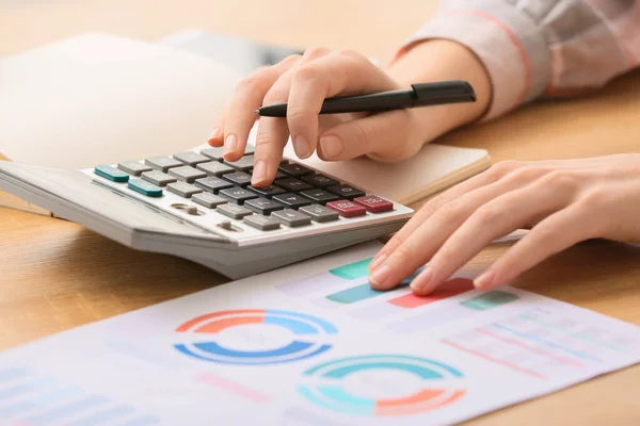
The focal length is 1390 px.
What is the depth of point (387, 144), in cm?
85.2
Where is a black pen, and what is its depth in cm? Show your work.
Location: (389, 100)
Edge pixels: (257, 113), (473, 89)
Apparent size = sqrt((473 - 257)^2 + (113 - 89)^2) = 217 px
True size: about 13.3 cm
Distance = focal length * true size / apparent size = 1390 * 13.3 / 217 = 85.2 cm
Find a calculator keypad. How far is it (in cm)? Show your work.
Location: (241, 196)
Edge pixels: (96, 168), (393, 209)
Apparent size = sqrt((393 - 96)^2 + (209 - 168)^2) = 300 px
True size: about 16.9 cm
Distance = focal length * true size / apparent size = 1390 * 16.9 / 300 = 78.3 cm
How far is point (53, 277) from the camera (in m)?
0.749
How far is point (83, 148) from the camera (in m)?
0.885
